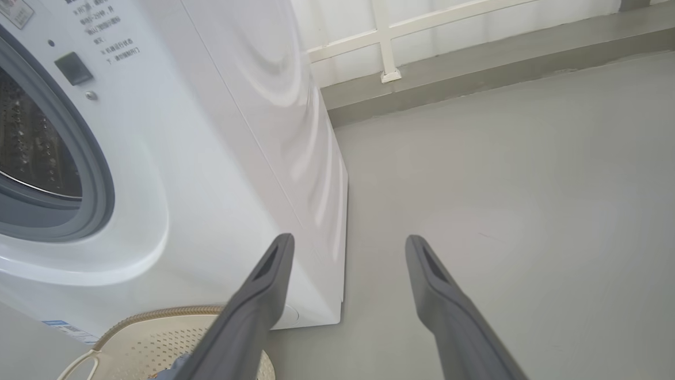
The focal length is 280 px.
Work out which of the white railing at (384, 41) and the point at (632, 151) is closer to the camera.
point at (632, 151)
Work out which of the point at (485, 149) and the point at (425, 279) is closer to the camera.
point at (425, 279)
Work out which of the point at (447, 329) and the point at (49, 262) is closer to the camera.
point at (447, 329)
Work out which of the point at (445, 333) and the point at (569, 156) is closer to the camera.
point at (445, 333)
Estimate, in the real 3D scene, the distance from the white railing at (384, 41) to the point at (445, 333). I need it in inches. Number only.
45.0
